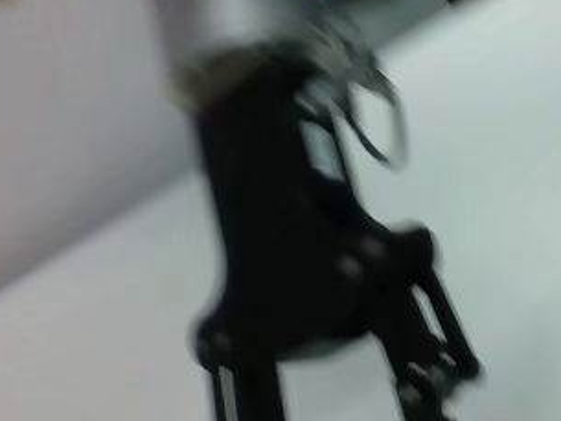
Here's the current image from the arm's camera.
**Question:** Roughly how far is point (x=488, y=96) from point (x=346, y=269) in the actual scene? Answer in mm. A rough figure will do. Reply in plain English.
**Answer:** ~391 millimeters

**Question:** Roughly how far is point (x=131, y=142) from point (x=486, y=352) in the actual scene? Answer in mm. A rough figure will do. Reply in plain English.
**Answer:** ~335 millimeters

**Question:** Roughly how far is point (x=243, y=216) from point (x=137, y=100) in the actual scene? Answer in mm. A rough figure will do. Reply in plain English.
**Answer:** ~429 millimeters

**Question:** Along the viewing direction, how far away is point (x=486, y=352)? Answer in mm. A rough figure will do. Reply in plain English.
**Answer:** Depth: 534 millimeters.

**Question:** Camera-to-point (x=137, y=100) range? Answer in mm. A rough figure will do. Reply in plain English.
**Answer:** The depth is 764 millimeters.

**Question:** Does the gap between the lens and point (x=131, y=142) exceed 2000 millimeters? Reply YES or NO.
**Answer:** NO

